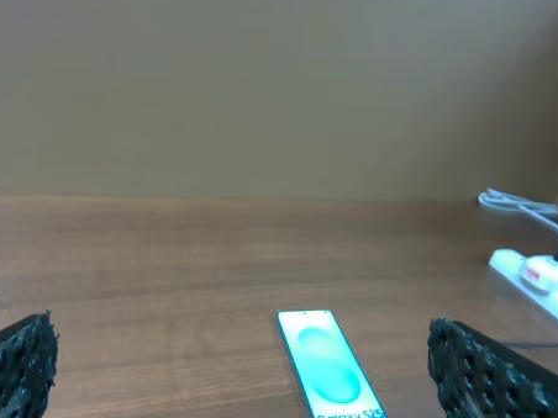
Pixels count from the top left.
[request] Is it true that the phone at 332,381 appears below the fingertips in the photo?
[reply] Yes
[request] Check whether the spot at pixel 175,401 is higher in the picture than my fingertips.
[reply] No
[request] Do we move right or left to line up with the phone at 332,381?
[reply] Right
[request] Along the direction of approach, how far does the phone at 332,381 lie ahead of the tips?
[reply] Approx. 0.20 meters
